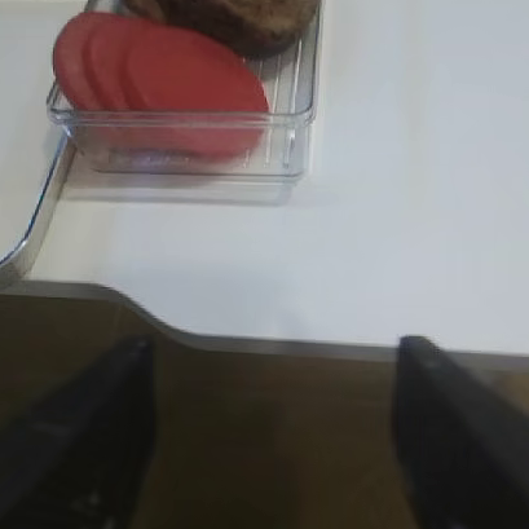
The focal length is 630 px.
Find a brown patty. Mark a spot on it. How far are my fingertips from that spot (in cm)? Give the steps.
Where the fingertips would meet: pixel (275, 381), depth ~ 12.2 cm
Brown patty: pixel (255, 7), depth ~ 36.6 cm
Ahead = object depth - fingertip depth = 36.6 - 12.2 = 24.4 cm
Right of the fingertips ~ -1.2 cm
Down from the fingertips ~ -16.6 cm
Straight-line distance = sqrt(ahead**2 + right**2 + down**2) = sqrt(24.4**2 + (-1.2)**2 + (-16.6)**2) = 29.5 cm
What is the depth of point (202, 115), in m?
0.307
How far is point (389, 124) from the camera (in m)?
0.359
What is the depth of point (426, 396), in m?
0.101
